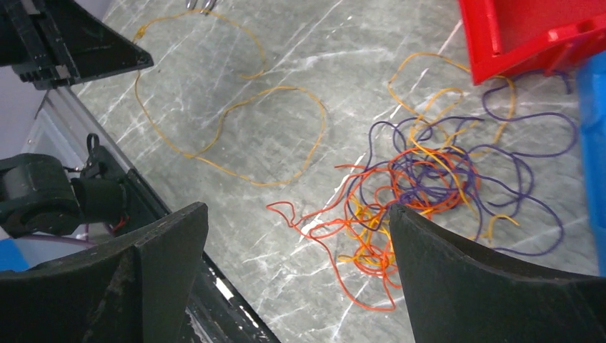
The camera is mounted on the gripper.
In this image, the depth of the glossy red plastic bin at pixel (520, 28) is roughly 257 millimeters.
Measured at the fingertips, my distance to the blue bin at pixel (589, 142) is 210 millimeters.
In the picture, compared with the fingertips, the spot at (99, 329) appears lower.
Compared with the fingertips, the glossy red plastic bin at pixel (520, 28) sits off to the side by 183 millimeters right.
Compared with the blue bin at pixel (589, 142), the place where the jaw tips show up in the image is lower.
